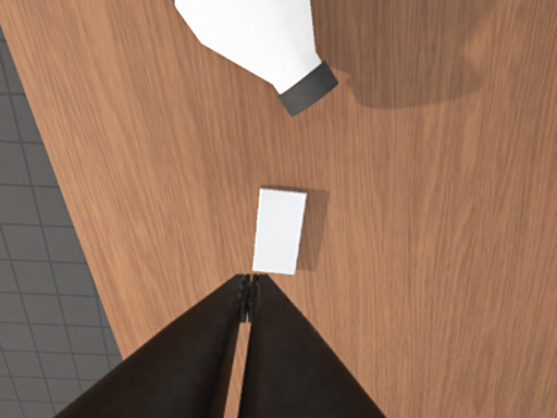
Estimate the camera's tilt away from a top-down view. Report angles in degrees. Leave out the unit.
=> 21
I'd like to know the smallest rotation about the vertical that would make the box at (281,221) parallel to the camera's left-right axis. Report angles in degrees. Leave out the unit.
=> 84
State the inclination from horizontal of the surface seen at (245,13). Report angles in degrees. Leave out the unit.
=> 29
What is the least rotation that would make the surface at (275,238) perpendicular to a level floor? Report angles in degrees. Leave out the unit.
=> 90
